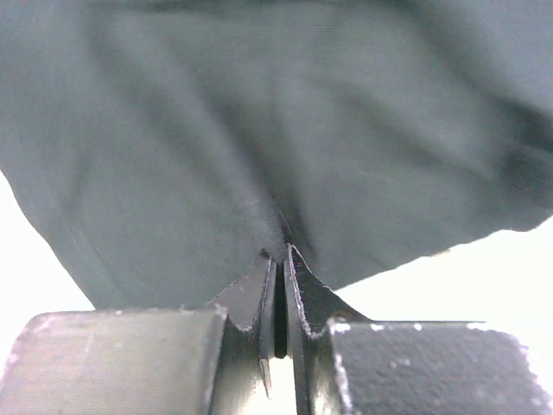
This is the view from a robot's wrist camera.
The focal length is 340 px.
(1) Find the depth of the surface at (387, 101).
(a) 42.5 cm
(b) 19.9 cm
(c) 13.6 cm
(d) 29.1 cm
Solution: (c) 13.6 cm
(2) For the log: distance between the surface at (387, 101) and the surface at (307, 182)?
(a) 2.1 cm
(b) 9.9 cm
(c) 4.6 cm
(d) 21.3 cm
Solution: (c) 4.6 cm
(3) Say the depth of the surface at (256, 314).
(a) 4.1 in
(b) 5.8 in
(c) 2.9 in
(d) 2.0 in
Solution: (c) 2.9 in
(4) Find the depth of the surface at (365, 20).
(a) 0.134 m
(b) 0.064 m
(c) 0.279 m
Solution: (a) 0.134 m
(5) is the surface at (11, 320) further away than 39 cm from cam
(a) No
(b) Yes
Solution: (a) No
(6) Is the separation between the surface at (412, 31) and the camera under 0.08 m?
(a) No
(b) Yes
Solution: (a) No
